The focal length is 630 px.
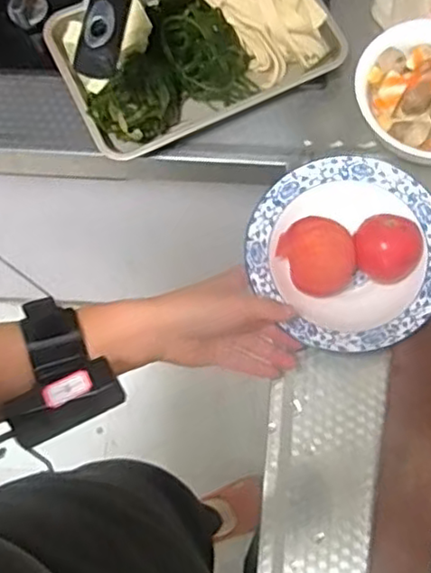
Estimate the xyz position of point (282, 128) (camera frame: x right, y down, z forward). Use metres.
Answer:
(0.071, -0.162, 0.645)

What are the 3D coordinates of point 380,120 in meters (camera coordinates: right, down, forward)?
(0.160, -0.160, 0.589)

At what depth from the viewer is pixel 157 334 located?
47.2cm

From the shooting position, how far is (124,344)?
1.525ft

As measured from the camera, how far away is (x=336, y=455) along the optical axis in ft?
2.59

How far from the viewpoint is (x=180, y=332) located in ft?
1.56

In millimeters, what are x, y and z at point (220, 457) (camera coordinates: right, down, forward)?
(18, 364, 1341)

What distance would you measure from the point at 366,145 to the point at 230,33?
0.570 feet

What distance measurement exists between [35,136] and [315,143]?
0.937ft

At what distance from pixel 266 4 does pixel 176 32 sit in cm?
9.1

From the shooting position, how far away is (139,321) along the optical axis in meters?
0.47

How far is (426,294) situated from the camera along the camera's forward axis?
526mm

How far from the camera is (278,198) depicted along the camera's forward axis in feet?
1.87

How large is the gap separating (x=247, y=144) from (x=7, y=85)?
256 millimetres

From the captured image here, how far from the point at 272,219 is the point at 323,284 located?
0.09 meters

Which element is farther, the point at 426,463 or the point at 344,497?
the point at 344,497

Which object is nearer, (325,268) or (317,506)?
(325,268)

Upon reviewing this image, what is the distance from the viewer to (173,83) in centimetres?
63.8

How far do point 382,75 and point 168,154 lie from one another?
22.2 centimetres

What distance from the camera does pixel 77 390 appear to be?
0.42m

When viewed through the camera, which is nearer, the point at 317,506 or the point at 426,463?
the point at 426,463
